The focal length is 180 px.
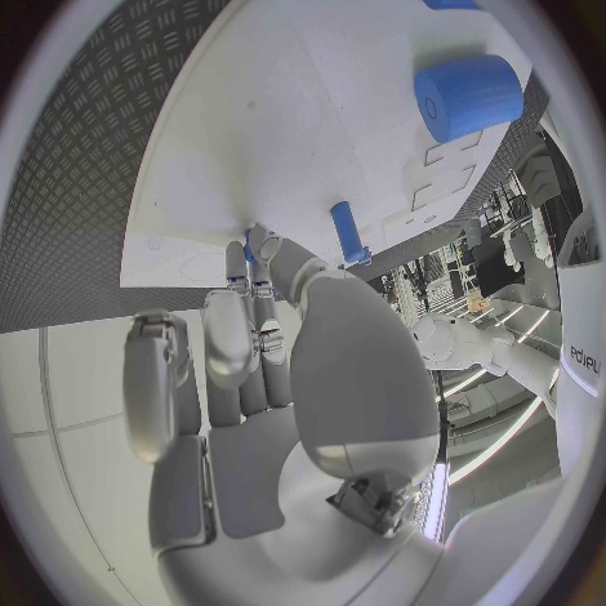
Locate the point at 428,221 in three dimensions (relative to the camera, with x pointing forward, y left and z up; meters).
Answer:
(0.233, -0.209, 0.108)

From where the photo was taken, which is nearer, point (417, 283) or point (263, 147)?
point (263, 147)

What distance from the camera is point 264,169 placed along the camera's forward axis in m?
0.093

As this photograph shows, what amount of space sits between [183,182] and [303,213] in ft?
0.331

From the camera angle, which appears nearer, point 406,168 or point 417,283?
point 406,168

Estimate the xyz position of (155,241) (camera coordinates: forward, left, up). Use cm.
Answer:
(10.4, 11.6, 3.9)

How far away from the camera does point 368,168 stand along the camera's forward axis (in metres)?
0.114

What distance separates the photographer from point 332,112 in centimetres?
6.9

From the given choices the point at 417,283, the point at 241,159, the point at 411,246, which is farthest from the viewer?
the point at 417,283

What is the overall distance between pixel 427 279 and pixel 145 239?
2.980ft

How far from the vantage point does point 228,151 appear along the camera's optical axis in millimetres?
73

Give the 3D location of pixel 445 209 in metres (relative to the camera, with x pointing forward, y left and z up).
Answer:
(0.209, -0.229, 0.119)

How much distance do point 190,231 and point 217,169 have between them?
55 mm

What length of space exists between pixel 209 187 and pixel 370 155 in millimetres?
110

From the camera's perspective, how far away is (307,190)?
0.401ft

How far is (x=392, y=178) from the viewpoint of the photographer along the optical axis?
12.8 cm

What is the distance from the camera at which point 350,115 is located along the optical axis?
72 millimetres

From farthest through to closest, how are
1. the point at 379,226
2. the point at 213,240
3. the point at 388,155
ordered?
the point at 379,226 > the point at 213,240 > the point at 388,155

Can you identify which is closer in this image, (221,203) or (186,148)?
(186,148)

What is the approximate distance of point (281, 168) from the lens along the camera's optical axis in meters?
0.096

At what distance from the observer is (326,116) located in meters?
0.071

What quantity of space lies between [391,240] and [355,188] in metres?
0.187

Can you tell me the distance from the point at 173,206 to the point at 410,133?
163 millimetres
